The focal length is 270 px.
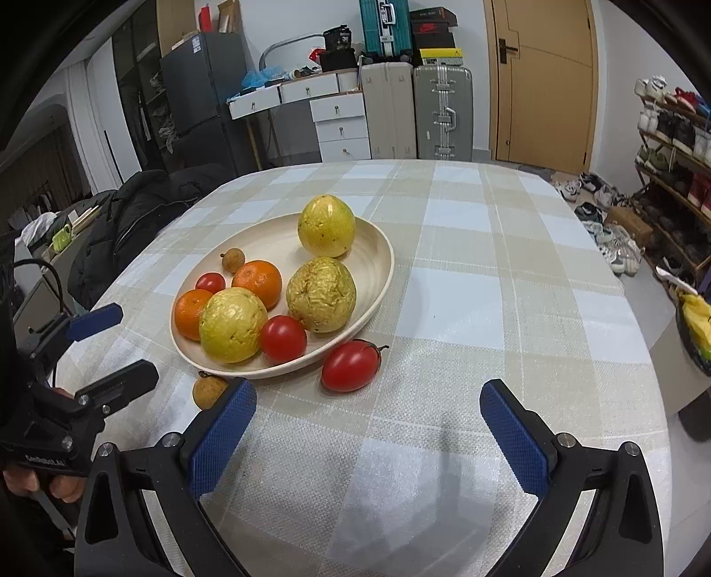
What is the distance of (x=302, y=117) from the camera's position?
76.70 inches

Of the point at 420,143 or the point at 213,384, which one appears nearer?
the point at 213,384

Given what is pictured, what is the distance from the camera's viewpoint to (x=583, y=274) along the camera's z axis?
0.770 ft

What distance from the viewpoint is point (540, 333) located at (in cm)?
19.2

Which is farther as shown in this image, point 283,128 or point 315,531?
point 283,128

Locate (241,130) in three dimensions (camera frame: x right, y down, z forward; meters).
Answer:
(-1.138, -1.583, 1.860)

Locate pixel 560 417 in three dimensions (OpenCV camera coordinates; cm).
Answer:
(13.1, 7.6, 14.1)

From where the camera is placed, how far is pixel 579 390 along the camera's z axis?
0.151 meters

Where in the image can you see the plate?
(381, 262)

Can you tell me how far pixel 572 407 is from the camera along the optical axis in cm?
14.4

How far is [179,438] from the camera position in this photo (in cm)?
6.2

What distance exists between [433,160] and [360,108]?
1589 mm

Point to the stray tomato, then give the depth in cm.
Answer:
[350, 365], 16.6 cm

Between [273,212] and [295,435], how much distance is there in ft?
1.125

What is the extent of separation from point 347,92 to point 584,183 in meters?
1.978

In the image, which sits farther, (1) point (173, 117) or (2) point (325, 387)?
(1) point (173, 117)

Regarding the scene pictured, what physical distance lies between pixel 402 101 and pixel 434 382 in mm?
2000

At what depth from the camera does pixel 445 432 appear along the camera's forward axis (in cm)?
15.1

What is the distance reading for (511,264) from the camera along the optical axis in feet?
0.836
